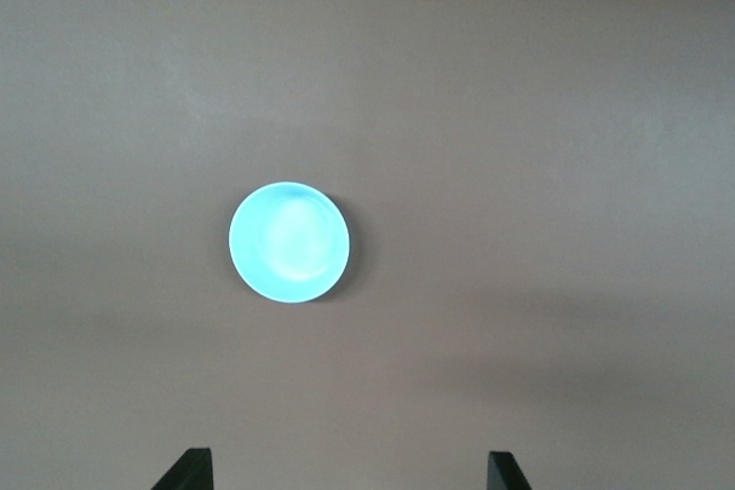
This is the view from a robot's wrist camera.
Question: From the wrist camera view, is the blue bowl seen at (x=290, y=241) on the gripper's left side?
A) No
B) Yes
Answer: B

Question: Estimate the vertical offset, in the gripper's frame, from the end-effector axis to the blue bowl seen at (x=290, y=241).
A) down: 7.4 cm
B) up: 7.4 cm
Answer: B

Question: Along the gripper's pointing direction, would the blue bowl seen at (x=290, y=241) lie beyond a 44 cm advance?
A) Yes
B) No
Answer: B

